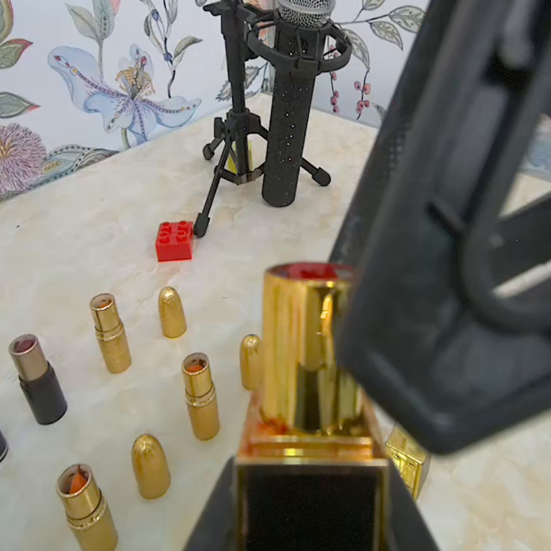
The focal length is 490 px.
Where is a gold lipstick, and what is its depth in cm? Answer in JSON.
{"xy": [109, 328], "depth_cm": 34.5}
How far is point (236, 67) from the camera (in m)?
0.499
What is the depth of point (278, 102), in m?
0.476
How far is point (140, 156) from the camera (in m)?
0.649
